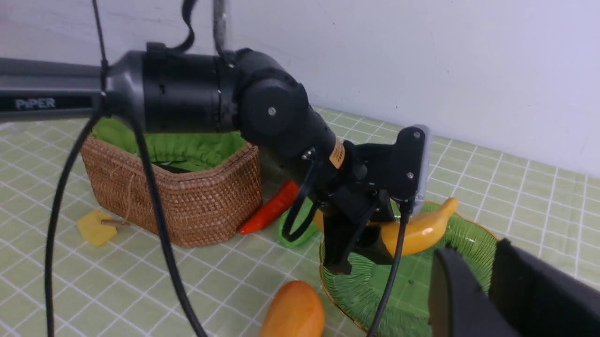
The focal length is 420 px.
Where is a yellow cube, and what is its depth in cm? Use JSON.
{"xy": [96, 226], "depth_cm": 62.0}
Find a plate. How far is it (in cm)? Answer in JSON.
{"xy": [464, 243], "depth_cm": 59.0}
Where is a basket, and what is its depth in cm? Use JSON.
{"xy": [197, 197], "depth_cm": 55.1}
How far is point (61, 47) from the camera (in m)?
1.203
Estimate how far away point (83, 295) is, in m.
0.549
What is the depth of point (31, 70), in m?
0.288
